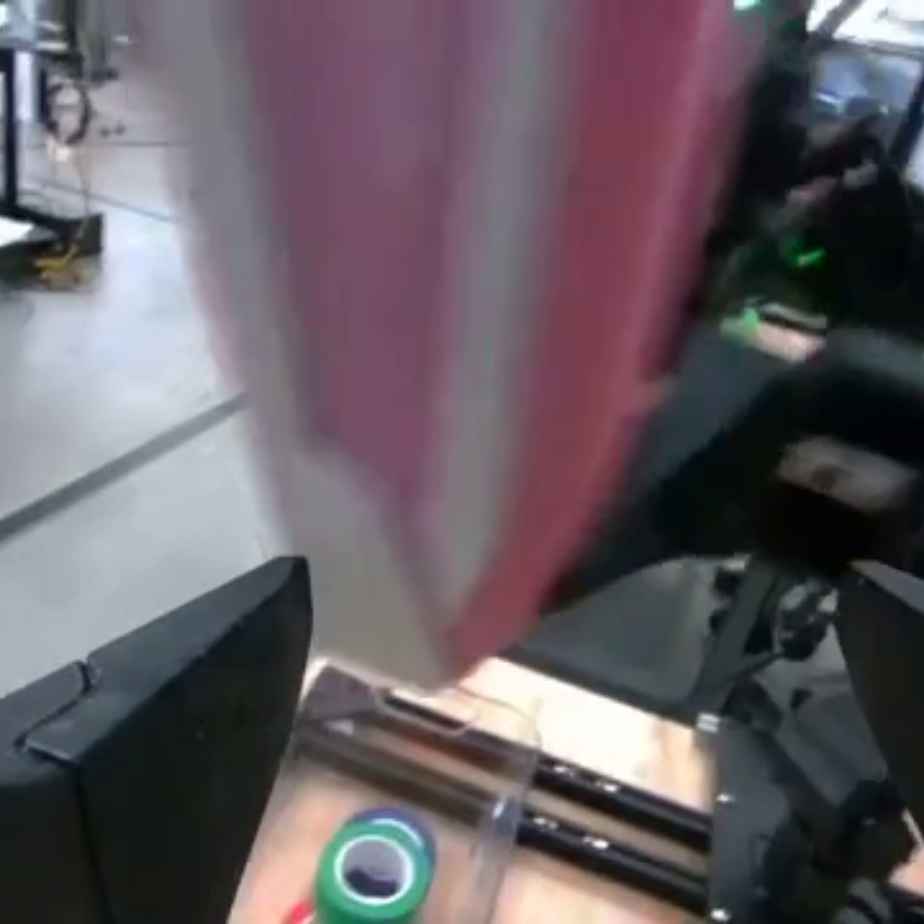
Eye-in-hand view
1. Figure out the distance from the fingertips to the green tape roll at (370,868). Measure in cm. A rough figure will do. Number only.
43
